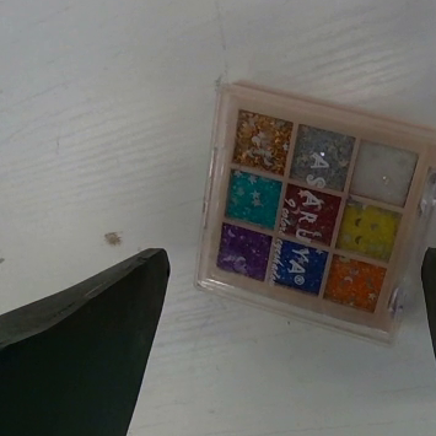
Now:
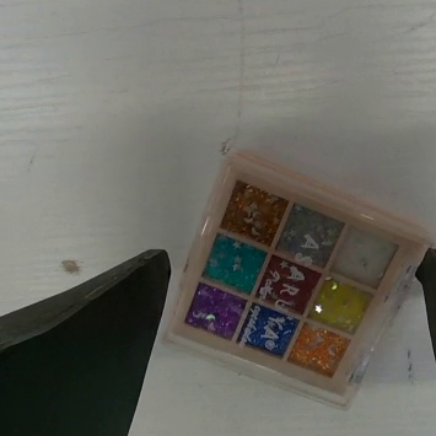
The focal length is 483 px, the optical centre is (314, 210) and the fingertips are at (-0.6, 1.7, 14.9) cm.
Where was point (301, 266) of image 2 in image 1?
[318, 192]
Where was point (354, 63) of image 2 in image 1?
out of view
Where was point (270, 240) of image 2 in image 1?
[283, 168]
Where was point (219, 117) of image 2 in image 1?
[206, 54]
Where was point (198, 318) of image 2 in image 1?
[228, 261]
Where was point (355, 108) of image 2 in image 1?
[337, 8]
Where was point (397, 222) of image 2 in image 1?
[410, 129]
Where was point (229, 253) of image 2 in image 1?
[246, 189]
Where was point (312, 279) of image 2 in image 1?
[333, 205]
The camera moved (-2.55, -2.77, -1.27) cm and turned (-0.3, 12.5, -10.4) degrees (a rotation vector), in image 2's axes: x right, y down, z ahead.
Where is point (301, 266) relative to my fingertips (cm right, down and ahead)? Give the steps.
Match in image 1: (318, 192)
Lens distortion: small
With the camera's turn undone = (318, 192) rotated by (0.3, -12.5, 10.4) degrees = (215, 180)
Parallax in x = 215 - 301 = -86 px
Pixels from centre = 215 - 314 = -99 px
Depth = (focal length * move right - pixels from centre * move ahead) / parallax = (483 * (-2.55) - (-99) * (-1.27)) / (-86) = (-1231.65 - 125.73) / (-86) = -1357.38 / (-86) = 15.8 cm
Right of the camera = (x - centre x) * depth / focal length = (301 - 314) * 15.8 / 483 = -0.4 cm
Down from the camera = (y - centre y) * depth / focal length = (266 - 210) * 15.8 / 483 = 1.8 cm
Offset = (right, down, depth) - fingertips = (-0.4, 1.8, 15.8) - (-0.6, 1.7, 14.9) = (0.2, 0.1, 0.9) cm
If I closed now, would that point be between the fingertips? yes
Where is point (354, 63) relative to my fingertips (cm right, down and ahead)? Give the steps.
Match in image 1: out of view, so can't triangulate
Depth by eye: about 14.4 cm
Right of the camera = (x - centre x) * depth / focal length = (354 - 314) * 14.4 / 483 = 1.2 cm
Down from the camera = (y - centre y) * depth / focal length = (63 - 210) * 14.4 / 483 = -4.4 cm
Offset = (right, down, depth) - fingertips = (1.2, -4.4, 14.4) - (-0.6, 1.7, 14.9) = (1.8, -6.1, -0.5) cm
If I closed now, would that point be between the fingertips? no
